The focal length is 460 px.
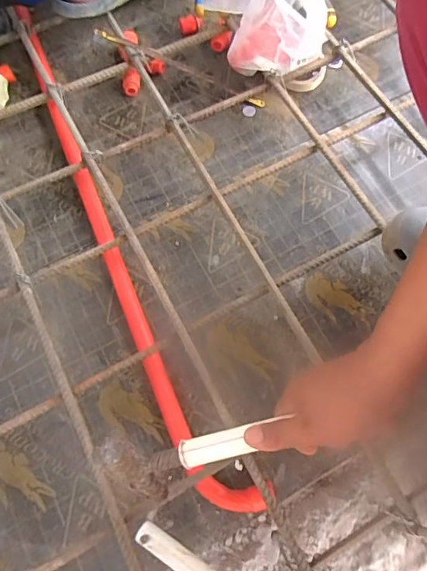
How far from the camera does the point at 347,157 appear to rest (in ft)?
2.556

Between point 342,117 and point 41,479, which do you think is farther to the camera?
point 342,117

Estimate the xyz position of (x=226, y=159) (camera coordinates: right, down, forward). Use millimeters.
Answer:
(23, -212, 775)

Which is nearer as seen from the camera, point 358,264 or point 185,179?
point 358,264

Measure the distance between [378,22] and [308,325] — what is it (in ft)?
2.010

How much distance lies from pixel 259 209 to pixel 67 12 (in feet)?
1.463

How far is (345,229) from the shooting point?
72.1 centimetres

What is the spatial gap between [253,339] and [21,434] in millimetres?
347

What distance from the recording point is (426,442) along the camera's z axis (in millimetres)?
634

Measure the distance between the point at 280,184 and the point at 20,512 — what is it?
0.602 metres

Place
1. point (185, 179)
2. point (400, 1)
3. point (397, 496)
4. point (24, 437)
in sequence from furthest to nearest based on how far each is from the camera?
point (185, 179) > point (24, 437) > point (397, 496) > point (400, 1)

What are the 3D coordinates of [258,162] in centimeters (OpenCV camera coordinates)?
(7.7, -20.6, 77.0)

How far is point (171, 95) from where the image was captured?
829mm

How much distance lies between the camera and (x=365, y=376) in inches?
14.12

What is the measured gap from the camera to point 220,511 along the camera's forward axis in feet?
1.976

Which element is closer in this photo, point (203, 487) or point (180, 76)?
point (203, 487)

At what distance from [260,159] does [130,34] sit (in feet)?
1.131

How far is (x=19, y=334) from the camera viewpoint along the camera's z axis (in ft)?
2.319

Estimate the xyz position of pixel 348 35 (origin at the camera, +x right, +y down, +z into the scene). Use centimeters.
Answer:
(25.2, -46.5, 84.2)

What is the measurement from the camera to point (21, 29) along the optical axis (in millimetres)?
817

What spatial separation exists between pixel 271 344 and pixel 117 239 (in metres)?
0.288

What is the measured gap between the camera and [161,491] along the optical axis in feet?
1.591

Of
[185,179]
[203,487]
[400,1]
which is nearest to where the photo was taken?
[400,1]
